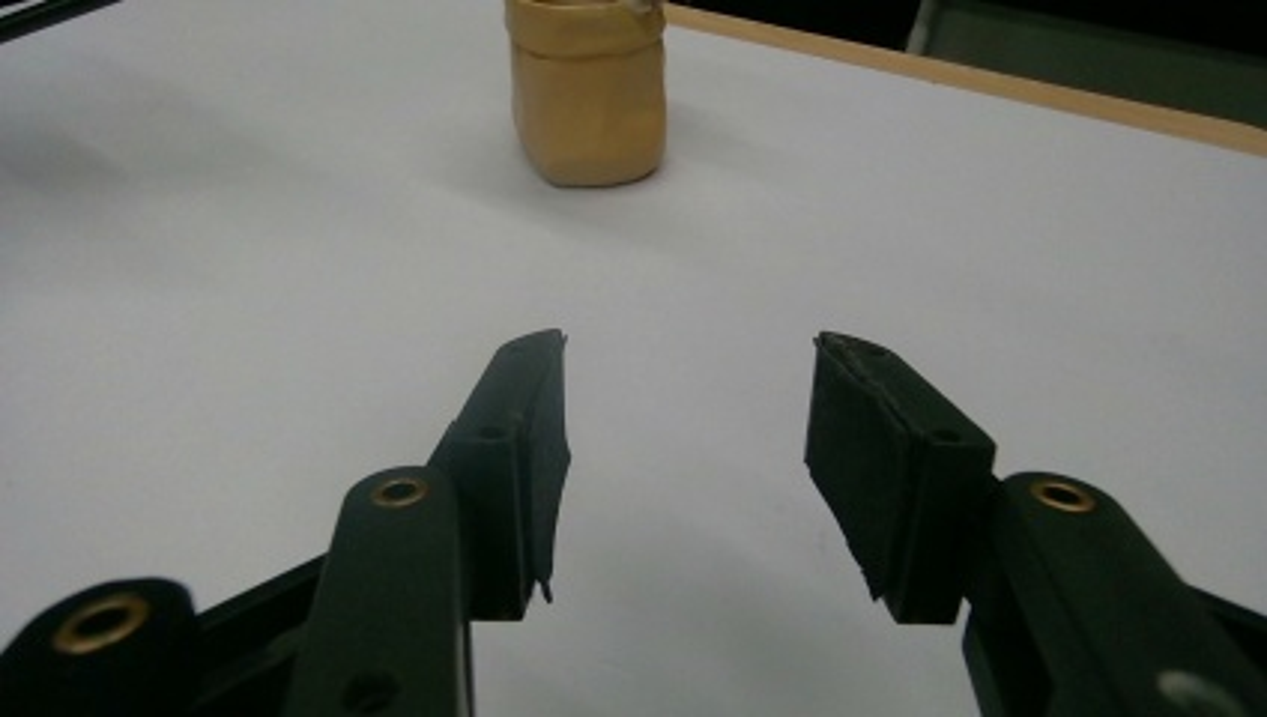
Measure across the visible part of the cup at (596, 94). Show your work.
Actual size ≈ 6.7 cm
Edge pixels: (512, 94), (664, 94)
Size in the image = 664 - 512 = 152 px
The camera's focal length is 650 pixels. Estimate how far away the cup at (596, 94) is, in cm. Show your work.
Distance from the camera = focal length · actual size / size in the image = 650 · 6.7 / 152 = 28.7 cm
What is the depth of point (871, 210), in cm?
29.1
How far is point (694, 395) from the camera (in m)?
0.216
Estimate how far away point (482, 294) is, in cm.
25.1
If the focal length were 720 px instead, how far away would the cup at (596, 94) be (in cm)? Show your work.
Distance from the camera = focal length · actual size / size in the image = 720 · 6.7 / 152 = 31.7 cm
